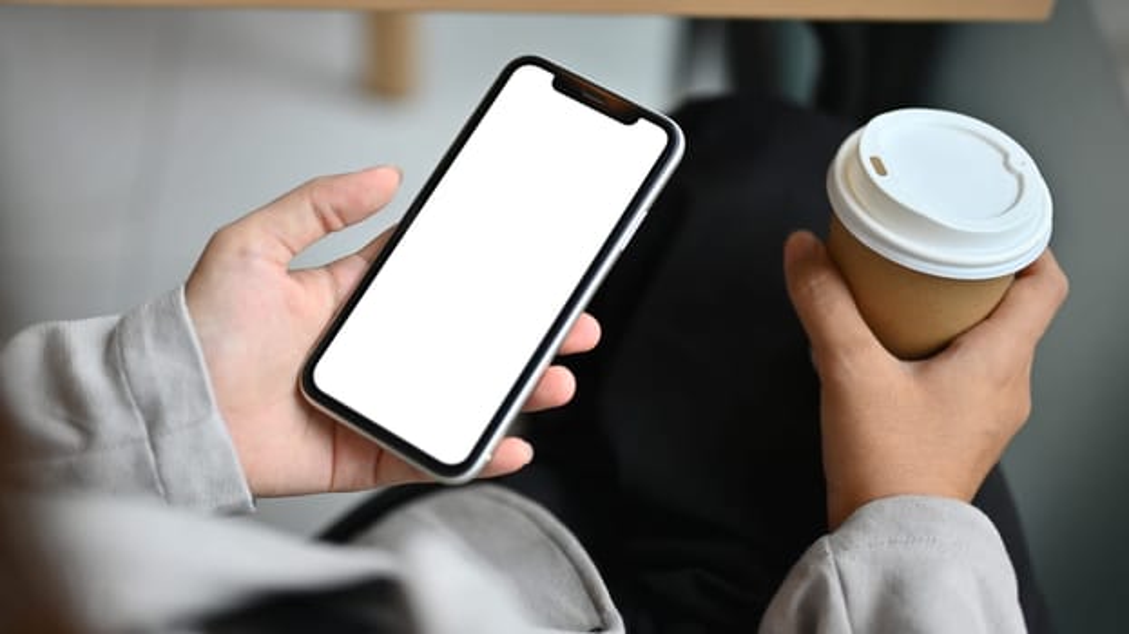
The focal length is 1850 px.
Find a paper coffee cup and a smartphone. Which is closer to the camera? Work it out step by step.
Paper coffee cup: pixel (932, 223), depth ≈ 59.8 cm
Smartphone: pixel (490, 268), depth ≈ 66.1 cm
Compare the depths: 59.8 < 66.1
Closer to the camera: paper coffee cup
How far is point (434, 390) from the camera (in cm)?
64.2
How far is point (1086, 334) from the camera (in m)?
0.735
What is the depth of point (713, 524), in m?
0.685
